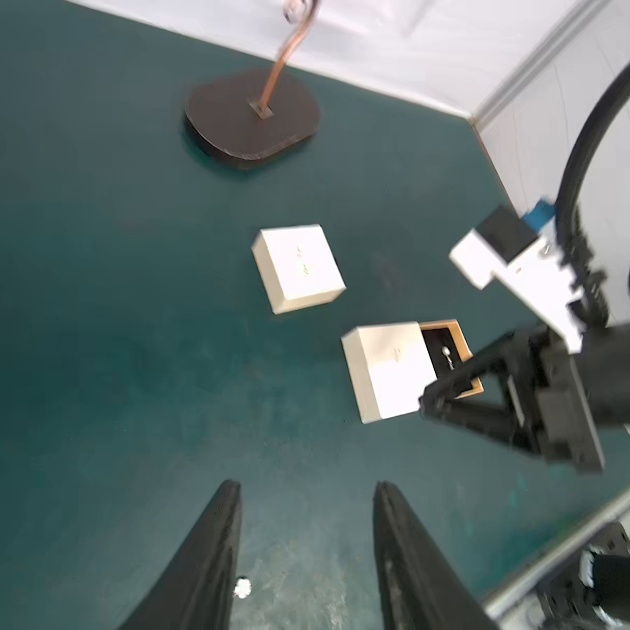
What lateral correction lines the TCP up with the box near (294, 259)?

left: 0.016 meters

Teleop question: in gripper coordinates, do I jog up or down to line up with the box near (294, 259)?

down

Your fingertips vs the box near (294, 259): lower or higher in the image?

lower

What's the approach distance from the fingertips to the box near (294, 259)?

0.298 meters

